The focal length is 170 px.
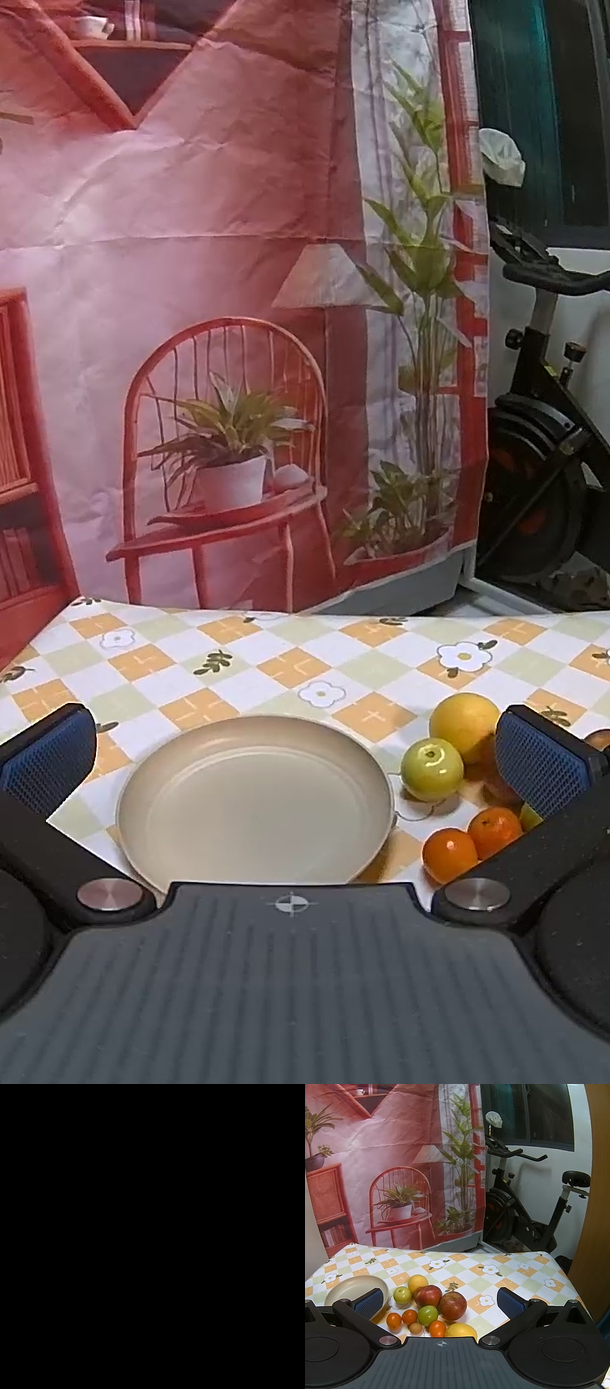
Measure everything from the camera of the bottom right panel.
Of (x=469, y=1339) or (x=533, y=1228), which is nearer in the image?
(x=469, y=1339)

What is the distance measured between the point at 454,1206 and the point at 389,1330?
41.58 inches

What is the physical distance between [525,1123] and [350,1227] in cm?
174.4

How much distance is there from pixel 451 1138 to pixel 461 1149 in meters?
0.114

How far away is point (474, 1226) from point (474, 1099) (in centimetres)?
107.0

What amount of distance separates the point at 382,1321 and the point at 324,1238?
735 mm

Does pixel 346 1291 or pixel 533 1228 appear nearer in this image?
pixel 346 1291

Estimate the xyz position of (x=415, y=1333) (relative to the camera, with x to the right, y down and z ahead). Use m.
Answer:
(-0.086, 0.205, 0.324)

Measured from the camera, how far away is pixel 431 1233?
4.073ft

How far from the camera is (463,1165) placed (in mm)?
1211

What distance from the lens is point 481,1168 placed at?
51.43 inches

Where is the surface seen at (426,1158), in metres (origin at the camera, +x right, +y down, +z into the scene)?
(-0.184, -0.501, 1.022)

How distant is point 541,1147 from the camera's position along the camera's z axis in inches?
48.55

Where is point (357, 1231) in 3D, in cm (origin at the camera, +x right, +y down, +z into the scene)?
(-57.9, -3.8, 90.7)

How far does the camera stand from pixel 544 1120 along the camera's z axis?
118.3 cm

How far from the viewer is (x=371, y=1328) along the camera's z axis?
5.7 centimetres

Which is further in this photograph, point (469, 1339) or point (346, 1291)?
point (346, 1291)

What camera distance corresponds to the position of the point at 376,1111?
0.721 m

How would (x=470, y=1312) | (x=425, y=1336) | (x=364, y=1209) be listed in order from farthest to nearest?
(x=364, y=1209)
(x=470, y=1312)
(x=425, y=1336)

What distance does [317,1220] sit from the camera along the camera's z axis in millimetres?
721

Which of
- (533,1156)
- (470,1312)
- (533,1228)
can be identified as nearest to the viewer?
(470,1312)

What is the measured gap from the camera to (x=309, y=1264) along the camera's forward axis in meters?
0.984

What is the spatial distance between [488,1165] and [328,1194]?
4.044ft
